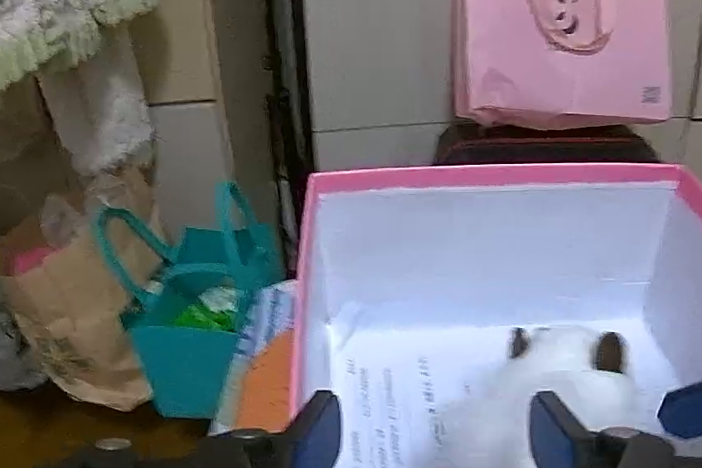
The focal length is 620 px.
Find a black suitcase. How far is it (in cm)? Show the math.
Pixel: (465, 143)
Edge pixels: (437, 142), (645, 140)
Size in the image = sqrt((645 - 437)**2 + (142 - 140)**2) = 208 px
Real size ~ 32.6 cm
Depth = focal length * real size / size in the image = 620 * 32.6 / 208 = 97.2 cm
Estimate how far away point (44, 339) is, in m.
0.840
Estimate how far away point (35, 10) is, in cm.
61.2
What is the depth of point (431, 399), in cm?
32.1
